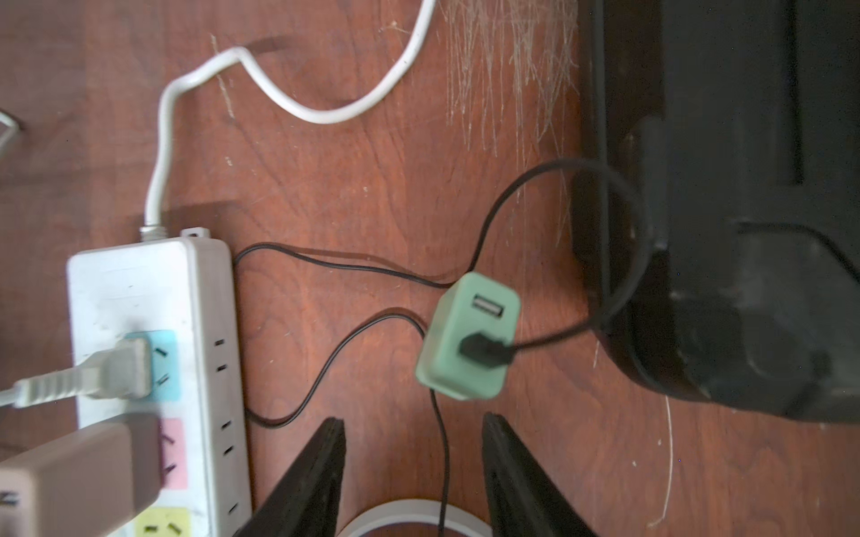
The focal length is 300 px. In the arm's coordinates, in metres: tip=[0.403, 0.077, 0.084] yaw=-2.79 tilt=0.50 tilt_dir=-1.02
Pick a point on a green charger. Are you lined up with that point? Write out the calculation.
Green charger: at (467, 355)
Spot straight below the gripper: (436, 368)
Error right in the image ≈ 0.013 m
Error up in the image ≈ 0.025 m
Image right, in the arm's axes = (cos(yaw), sin(yaw)) = (cos(-2.79), sin(-2.79)) = (-0.939, -0.344)
Image up, in the arm's axes = (-sin(yaw), cos(yaw)) = (0.344, -0.939)
Move = error right × image right + error up × image up = 0.013 × (-0.939, -0.344) + 0.025 × (0.344, -0.939) = (-0.004, -0.028) m
Target = tip + move = (0.403, 0.077) + (-0.004, -0.028) = (0.399, 0.049) m
Distance to move = √((-0.004)² + (-0.028)²) = 0.028 m
Lined up (within 0.02 m)? 0.028 ≥ 0.02, so no
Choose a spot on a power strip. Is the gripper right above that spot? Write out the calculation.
Power strip: at (153, 289)
Spot straight below the gripper: (436, 368)
Error right in the image ≈ -0.142 m
Error up in the image ≈ 0.040 m
Image right, in the arm's axes = (cos(yaw), sin(yaw)) = (cos(-2.79), sin(-2.79)) = (-0.939, -0.344)
Image up, in the arm's axes = (-sin(yaw), cos(yaw)) = (0.344, -0.939)
Move = error right × image right + error up × image up = -0.142 × (-0.939, -0.344) + 0.040 × (0.344, -0.939) = (0.147, 0.011) m
Target = tip + move = (0.403, 0.077) + (0.147, 0.011) = (0.550, 0.088) m
Distance to move = √(0.147² + 0.011²) = 0.147 m
Lined up (within 0.02 m)? 0.147 ≥ 0.02, so no
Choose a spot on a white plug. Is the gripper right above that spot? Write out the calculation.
White plug: at (114, 375)
Spot straight below the gripper: (436, 368)
Error right in the image ≈ -0.147 m
Error up in the image ≈ 0.004 m
Image right, in the arm's axes = (cos(yaw), sin(yaw)) = (cos(-2.79), sin(-2.79)) = (-0.939, -0.344)
Image up, in the arm's axes = (-sin(yaw), cos(yaw)) = (0.344, -0.939)
Move = error right × image right + error up × image up = -0.147 × (-0.939, -0.344) + 0.004 × (0.344, -0.939) = (0.139, 0.047) m
Target = tip + move = (0.403, 0.077) + (0.139, 0.047) = (0.542, 0.124) m
Distance to move = √(0.139² + 0.047²) = 0.147 m
Lined up (within 0.02 m)? 0.147 ≥ 0.02, so no
